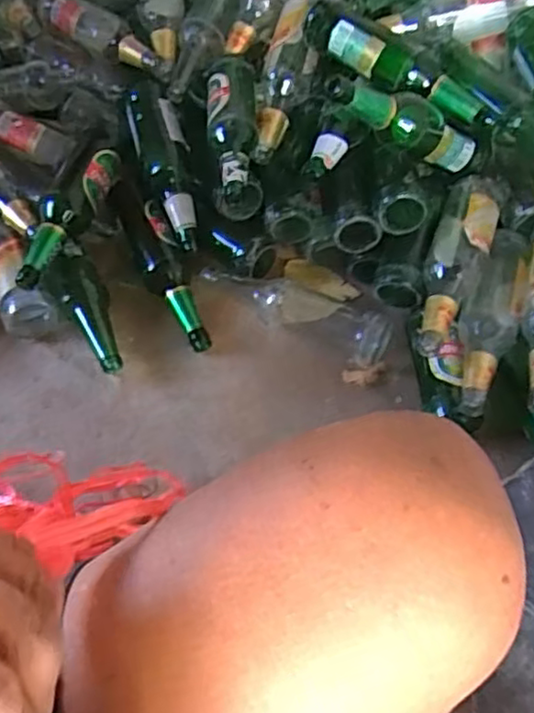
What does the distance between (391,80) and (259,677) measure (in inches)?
31.43

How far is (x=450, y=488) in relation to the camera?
0.813ft

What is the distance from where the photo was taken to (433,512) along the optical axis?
0.788 ft

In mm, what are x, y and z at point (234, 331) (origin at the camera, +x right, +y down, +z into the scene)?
(-44, -35, 925)

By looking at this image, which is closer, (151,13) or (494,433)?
(494,433)

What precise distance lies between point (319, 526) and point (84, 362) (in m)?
0.71

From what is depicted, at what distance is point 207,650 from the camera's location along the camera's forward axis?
0.764 feet

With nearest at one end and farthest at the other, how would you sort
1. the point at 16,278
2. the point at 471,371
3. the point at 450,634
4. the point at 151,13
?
the point at 450,634, the point at 471,371, the point at 16,278, the point at 151,13

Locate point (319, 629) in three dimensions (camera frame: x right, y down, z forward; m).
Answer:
(0.018, 0.091, 0.230)

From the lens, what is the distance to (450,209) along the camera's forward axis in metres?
0.88

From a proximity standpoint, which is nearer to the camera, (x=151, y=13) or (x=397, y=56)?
(x=397, y=56)

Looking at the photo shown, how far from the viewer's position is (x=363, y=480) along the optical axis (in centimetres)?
24.6

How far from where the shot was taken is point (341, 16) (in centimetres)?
85.4

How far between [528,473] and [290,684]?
0.43 meters

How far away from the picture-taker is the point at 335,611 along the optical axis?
0.23 m

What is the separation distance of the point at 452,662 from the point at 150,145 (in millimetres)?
923

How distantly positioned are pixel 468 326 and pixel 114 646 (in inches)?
26.27

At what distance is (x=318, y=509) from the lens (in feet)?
0.80

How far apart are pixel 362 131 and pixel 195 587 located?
767 mm

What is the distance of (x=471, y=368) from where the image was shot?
782mm

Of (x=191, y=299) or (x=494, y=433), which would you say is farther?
(x=191, y=299)

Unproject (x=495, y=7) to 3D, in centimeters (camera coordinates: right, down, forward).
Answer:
(31.5, -48.1, 91.9)

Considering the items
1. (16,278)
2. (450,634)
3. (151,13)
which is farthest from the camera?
(151,13)
